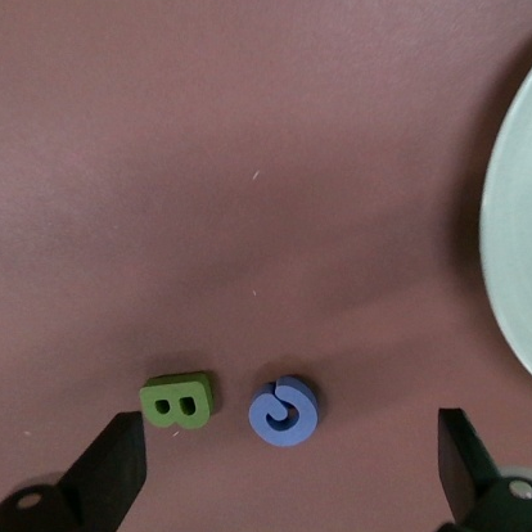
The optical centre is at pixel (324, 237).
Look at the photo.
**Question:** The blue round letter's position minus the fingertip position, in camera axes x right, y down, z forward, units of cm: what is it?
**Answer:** (-0.8, 2.0, 6.4)

